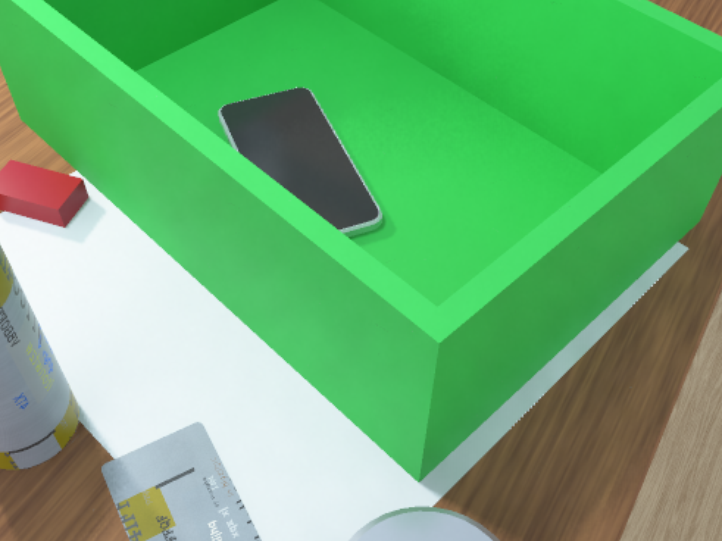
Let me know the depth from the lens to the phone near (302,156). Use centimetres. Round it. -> It's roughly 55cm from the lens.
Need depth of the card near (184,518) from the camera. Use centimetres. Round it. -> Somewhere near 40cm.
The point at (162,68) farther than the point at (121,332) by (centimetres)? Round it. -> Roughly 15cm.
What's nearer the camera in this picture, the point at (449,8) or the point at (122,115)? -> The point at (122,115), it seems.
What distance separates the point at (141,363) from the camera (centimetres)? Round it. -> Maybe 45cm.
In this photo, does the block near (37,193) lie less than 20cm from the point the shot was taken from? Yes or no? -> No
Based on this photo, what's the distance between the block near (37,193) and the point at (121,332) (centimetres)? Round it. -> Around 11cm.
